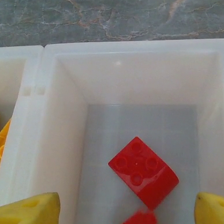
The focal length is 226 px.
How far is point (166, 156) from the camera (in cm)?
19.0
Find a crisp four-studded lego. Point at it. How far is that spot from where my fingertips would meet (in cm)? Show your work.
Where the fingertips would meet: pixel (127, 203), depth ≈ 9.3 cm
Crisp four-studded lego: pixel (143, 171), depth ≈ 16.3 cm
Ahead = object depth − fingertip depth = 16.3 − 9.3 = 7.0 cm
Right of the fingertips ≈ 1.1 cm
Down from the fingertips ≈ 0.3 cm
Total distance = √(ahead² + right² + down²) = √(7.0² + 1.1² + 0.3²) = 7.1 cm
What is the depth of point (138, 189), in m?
0.159
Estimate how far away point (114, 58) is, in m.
0.143
